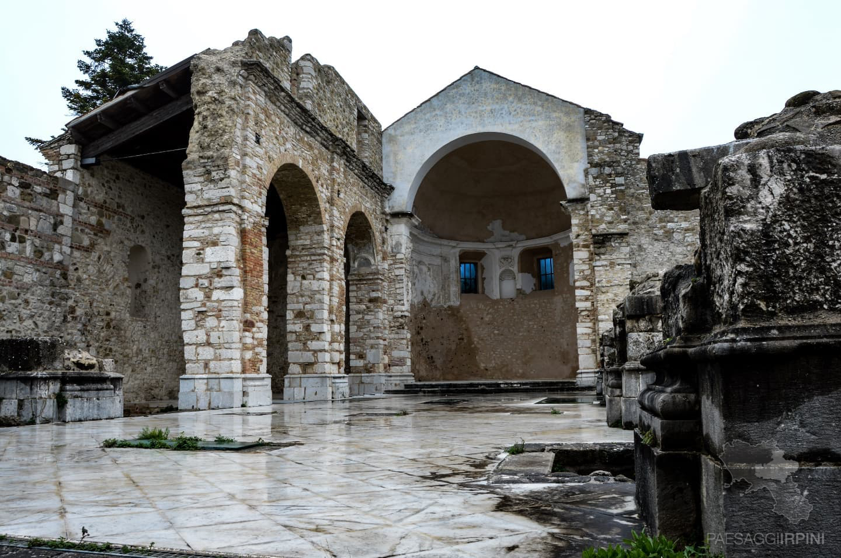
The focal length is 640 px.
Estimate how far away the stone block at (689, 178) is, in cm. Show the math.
Edge pixels: (647, 159), (749, 142)
Physical size ≈ 35.7 cm
Apparent size = sqrt((749 - 647)^2 + (159 - 142)^2) = 103 px
Depth = focal length * physical size / apparent size = 640 * 35.7 / 103 = 221.8 cm
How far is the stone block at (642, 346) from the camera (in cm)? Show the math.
Edge pixels: (626, 342), (662, 342)
Physical size ≈ 28.9 cm
Apparent size = 662 - 626 = 36 px
Depth = focal length * physical size / apparent size = 640 * 28.9 / 36 = 513.8 cm
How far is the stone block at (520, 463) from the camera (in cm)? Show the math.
Edge pixels: (494, 469), (551, 469)
Physical size ≈ 33.2 cm
Apparent size = 551 - 494 = 57 px
Depth = focal length * physical size / apparent size = 640 * 33.2 / 57 = 372.8 cm
